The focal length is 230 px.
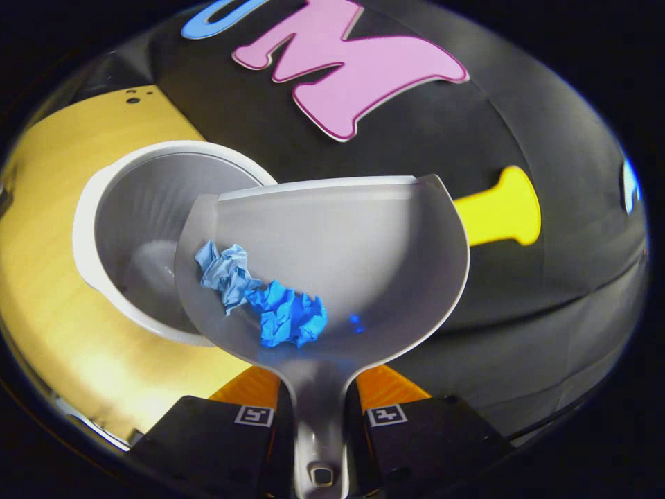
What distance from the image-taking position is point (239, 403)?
0.068m

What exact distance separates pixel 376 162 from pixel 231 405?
0.318 m

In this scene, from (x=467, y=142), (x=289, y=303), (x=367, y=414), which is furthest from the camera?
(x=467, y=142)

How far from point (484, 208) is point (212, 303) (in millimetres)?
334

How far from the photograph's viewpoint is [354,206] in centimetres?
16.4

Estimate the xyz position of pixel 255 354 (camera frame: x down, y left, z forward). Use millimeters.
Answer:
(68, 42, 107)

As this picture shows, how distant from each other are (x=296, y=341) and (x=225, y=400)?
68 mm

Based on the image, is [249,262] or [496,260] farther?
[496,260]

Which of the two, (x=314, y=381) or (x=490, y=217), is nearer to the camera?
(x=314, y=381)

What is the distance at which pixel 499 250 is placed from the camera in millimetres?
272

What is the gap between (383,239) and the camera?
0.160m

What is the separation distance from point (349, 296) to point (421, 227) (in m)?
0.080

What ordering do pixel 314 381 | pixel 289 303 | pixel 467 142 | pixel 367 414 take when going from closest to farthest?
pixel 367 414 → pixel 314 381 → pixel 289 303 → pixel 467 142

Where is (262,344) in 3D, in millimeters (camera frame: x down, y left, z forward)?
(68, 43, 123)

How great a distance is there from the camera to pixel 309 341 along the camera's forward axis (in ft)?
0.440

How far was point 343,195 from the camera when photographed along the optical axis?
0.540 feet

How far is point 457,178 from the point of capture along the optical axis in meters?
0.248

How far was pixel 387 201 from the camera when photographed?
16.4 centimetres

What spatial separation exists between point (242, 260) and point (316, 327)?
78 mm

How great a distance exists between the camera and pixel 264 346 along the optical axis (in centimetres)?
12.2

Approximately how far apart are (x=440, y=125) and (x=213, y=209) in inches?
11.01

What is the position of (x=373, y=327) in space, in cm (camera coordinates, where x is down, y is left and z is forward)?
(5.9, -2.8, 13.8)

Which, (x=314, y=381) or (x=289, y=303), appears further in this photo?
(x=289, y=303)
